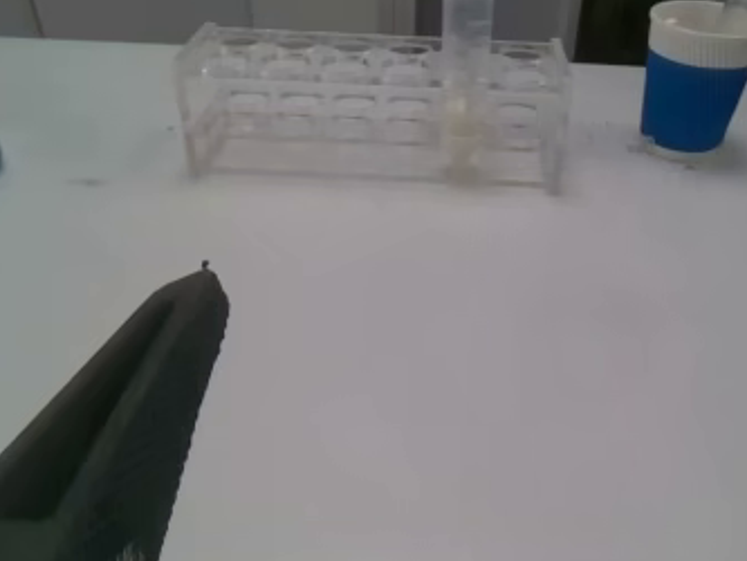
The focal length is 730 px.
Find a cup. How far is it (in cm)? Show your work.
Location: (703, 54)
Endpoints: (698, 154), (712, 0)
Size in the image = sqrt((712 - 698)**2 + (154 - 0)**2) = 155 px
True size ~ 10.6 cm
Distance = focal length * true size / size in the image = 730 * 10.6 / 155 = 49.9 cm
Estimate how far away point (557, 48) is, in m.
0.474
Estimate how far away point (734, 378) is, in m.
0.335
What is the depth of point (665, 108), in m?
0.493
